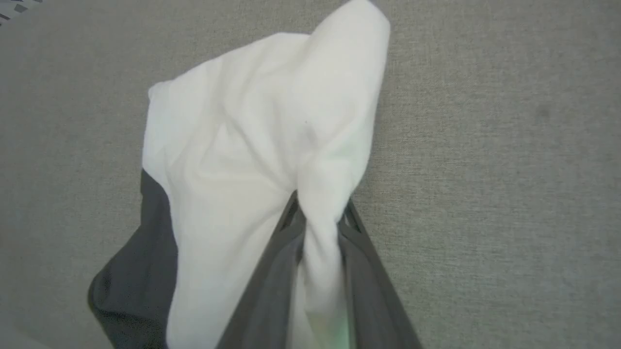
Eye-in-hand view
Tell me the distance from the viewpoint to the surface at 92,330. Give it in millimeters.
The depth of the surface at 92,330 is 190mm.
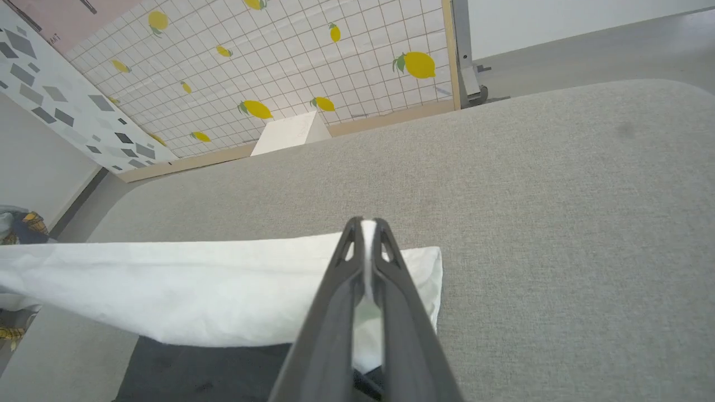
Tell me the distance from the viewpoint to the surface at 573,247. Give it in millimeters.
The depth of the surface at 573,247 is 224mm.
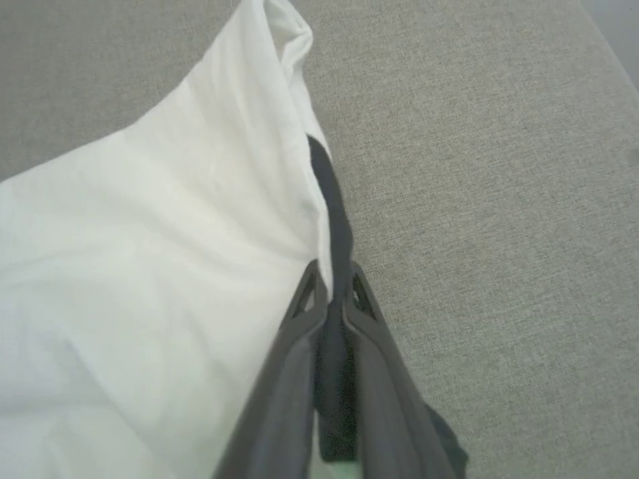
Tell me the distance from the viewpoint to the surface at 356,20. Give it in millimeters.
The depth of the surface at 356,20 is 210mm.
